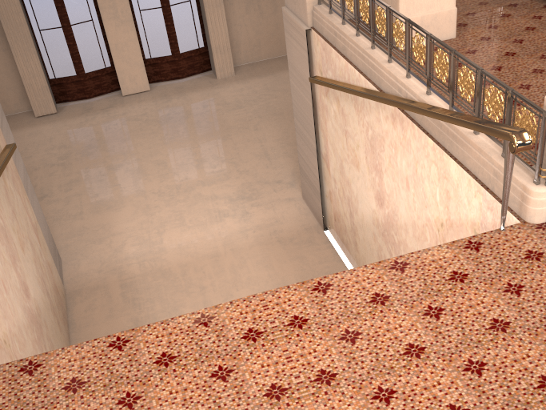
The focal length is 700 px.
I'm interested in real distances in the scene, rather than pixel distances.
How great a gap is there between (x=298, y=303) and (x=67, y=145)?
1080cm

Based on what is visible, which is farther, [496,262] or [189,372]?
[496,262]

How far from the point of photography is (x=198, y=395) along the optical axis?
402 centimetres

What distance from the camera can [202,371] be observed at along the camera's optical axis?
4.19m

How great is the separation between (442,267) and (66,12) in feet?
41.2

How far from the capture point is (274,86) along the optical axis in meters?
15.7

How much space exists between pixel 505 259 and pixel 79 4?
41.8 feet

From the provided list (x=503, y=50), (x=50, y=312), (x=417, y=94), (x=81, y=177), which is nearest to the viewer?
(x=417, y=94)

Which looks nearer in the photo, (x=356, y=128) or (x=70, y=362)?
(x=70, y=362)

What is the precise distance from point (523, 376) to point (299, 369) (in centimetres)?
129

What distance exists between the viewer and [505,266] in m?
4.71

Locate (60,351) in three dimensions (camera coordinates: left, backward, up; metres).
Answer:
(1.38, -4.51, -0.94)

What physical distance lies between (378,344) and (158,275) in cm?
650

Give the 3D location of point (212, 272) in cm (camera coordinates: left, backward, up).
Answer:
(88, -1017, -97)

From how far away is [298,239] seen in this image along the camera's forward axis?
34.9 feet

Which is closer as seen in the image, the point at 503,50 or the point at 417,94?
the point at 417,94

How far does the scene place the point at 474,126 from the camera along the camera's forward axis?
507 centimetres

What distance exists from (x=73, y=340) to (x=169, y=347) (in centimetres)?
529

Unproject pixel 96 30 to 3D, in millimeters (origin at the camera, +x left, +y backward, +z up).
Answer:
(3693, -15728, 3575)

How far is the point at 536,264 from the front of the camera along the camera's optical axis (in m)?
4.69

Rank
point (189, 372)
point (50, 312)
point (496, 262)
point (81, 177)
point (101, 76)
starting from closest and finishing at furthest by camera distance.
point (189, 372) → point (496, 262) → point (50, 312) → point (81, 177) → point (101, 76)

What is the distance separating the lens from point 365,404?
380cm

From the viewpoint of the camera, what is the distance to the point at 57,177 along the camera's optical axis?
13298mm
